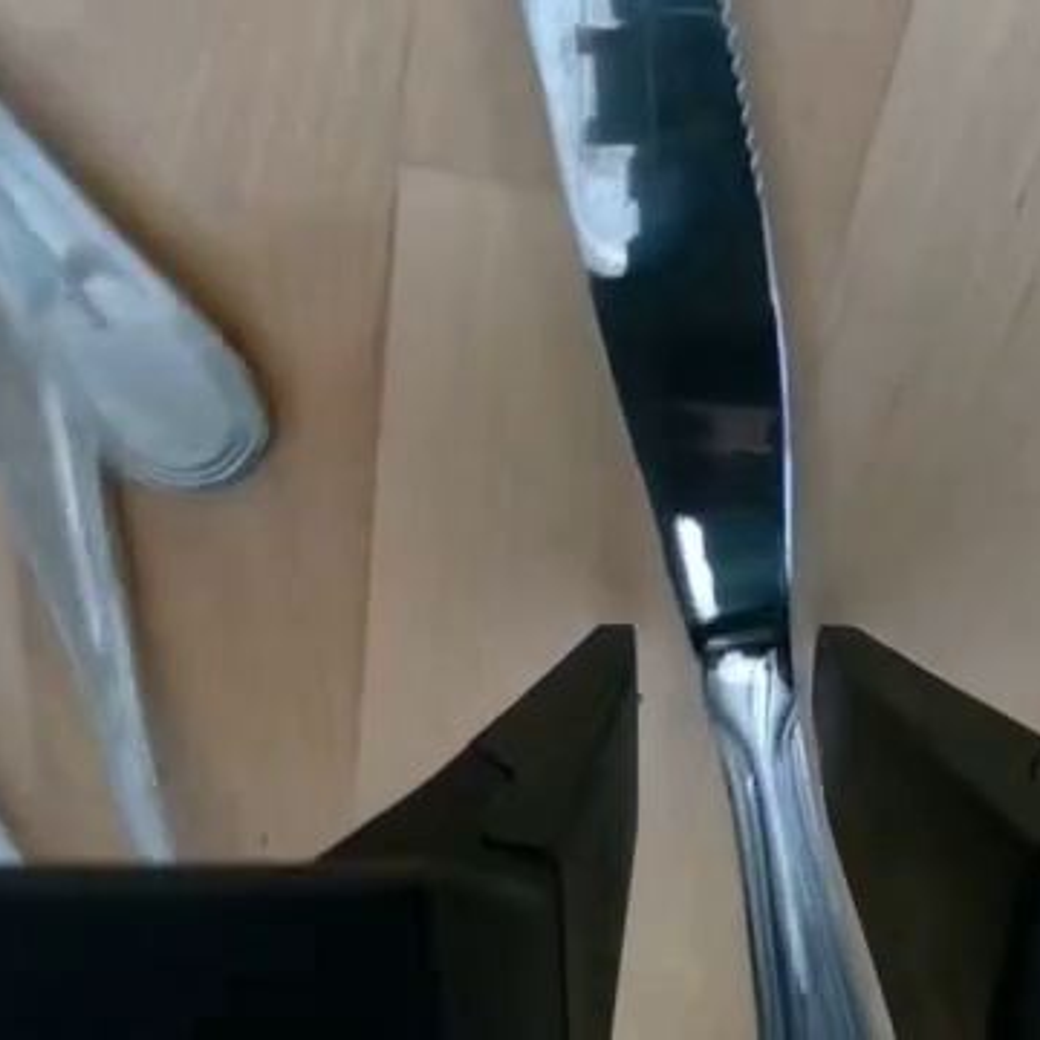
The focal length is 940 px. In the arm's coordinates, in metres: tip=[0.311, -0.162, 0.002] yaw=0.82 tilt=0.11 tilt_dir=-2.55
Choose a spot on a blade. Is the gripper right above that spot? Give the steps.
Blade: at (683, 322)
Going straight down, the gripper lands at: (726, 660)
Offset right in the picture ≈ -0.006 m
Offset up in the picture ≈ 0.040 m
Picture right, in the arm's axes = (cos(yaw), sin(yaw)) = (cos(0.82), sin(0.82)) = (0.682, 0.731)
Picture up, in the arm's axes = (-sin(yaw), cos(yaw)) = (-0.731, 0.682)
Move = offset right * picture right + offset up * picture up = -0.006 * (0.682, 0.731) + 0.040 * (-0.731, 0.682) = (-0.033, 0.023) m
Goal = tip + move = (0.311, -0.162) + (-0.033, 0.023) = (0.278, -0.139) m
Distance to move = sqrt((-0.033)^2 + 0.023^2) = 0.040 m
Lined up (within 0.02 m)? 0.040 >= 0.02, so no
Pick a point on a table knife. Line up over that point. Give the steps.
Table knife: at (697, 379)
Going straight down, the gripper lands at: (726, 660)
Offset right in the picture ≈ -0.004 m
Offset up in the picture ≈ 0.033 m
Picture right, in the arm's axes = (cos(yaw), sin(yaw)) = (cos(0.82), sin(0.82)) = (0.682, 0.731)
Picture up, in the arm's axes = (-sin(yaw), cos(yaw)) = (-0.731, 0.682)
Move = offset right * picture right + offset up * picture up = -0.004 * (0.682, 0.731) + 0.033 * (-0.731, 0.682) = (-0.027, 0.020) m
Goal = tip + move = (0.311, -0.162) + (-0.027, 0.020) = (0.284, -0.142) m
Distance to move = sqrt((-0.027)^2 + 0.020^2) = 0.034 m
Lined up before the move (within 0.02 m)? 0.034 >= 0.02, so no
